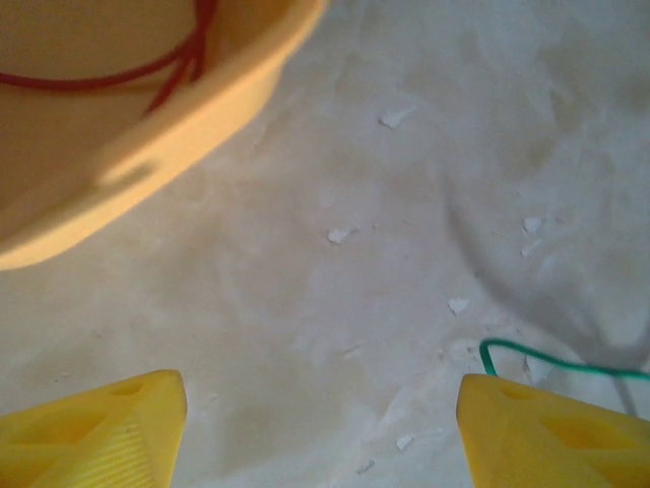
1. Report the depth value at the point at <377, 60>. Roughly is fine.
6 inches.
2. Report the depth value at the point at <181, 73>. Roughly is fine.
5 inches.
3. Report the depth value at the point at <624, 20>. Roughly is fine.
7 inches.
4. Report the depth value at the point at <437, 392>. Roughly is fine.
6 inches.
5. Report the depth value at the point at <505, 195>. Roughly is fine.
6 inches.
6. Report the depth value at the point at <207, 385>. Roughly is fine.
5 inches.
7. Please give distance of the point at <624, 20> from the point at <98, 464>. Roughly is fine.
10 inches.
